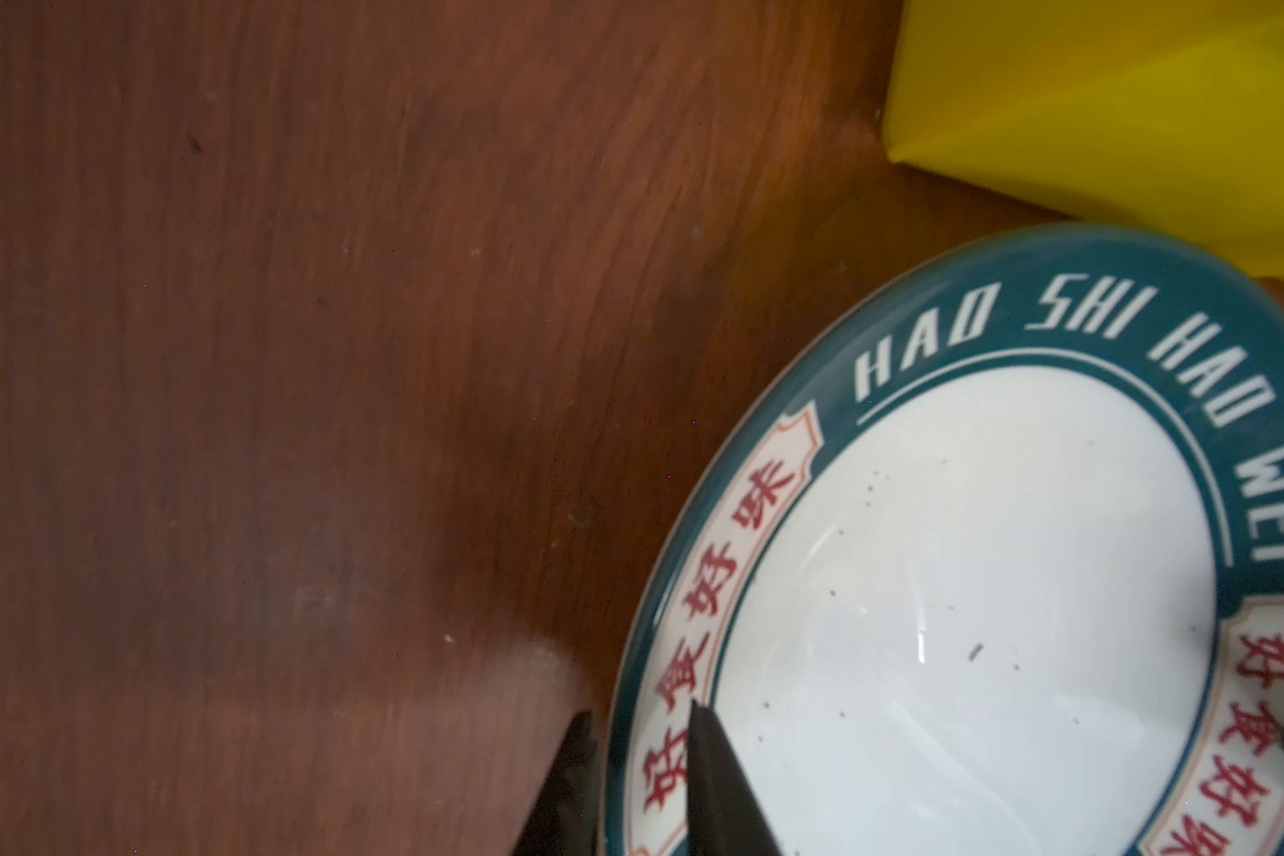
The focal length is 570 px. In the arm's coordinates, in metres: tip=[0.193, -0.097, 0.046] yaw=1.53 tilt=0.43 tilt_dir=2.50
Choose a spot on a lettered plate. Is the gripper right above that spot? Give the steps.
Lettered plate: at (1003, 596)
Where the gripper would land: (636, 728)
Gap right in the image ≈ 0.099 m
Gap up in the image ≈ 0.002 m
Image right, in the arm's axes = (cos(yaw), sin(yaw)) = (cos(1.53), sin(1.53)) = (0.041, 0.999)
Image up, in the arm's axes = (-sin(yaw), cos(yaw)) = (-0.999, 0.041)
Move = gap right * image right + gap up * image up = 0.099 * (0.041, 0.999) + 0.002 * (-0.999, 0.041) = (0.002, 0.099) m
Target = tip + move = (0.193, -0.097) + (0.002, 0.099) = (0.195, 0.002) m
Distance to move = sqrt(0.002^2 + 0.099^2) = 0.099 m
Lined up (within 0.02 m)? 0.099 >= 0.02, so no
